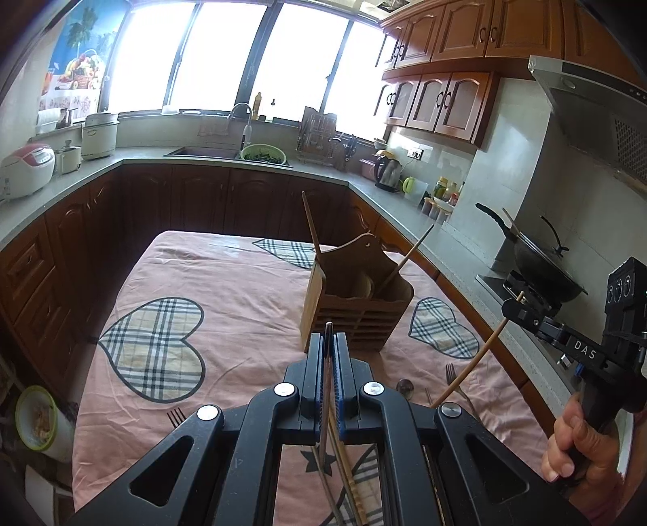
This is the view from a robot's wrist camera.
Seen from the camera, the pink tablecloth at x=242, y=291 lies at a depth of nineteen inches.
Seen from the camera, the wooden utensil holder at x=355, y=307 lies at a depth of fifteen inches.
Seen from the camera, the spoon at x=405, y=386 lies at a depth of fifteen inches.
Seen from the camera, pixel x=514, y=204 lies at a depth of thirty-one inches.
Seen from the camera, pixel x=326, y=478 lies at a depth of nine inches.
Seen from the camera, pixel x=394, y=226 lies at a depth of forty-one inches.
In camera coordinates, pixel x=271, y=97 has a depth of sixty-three inches.
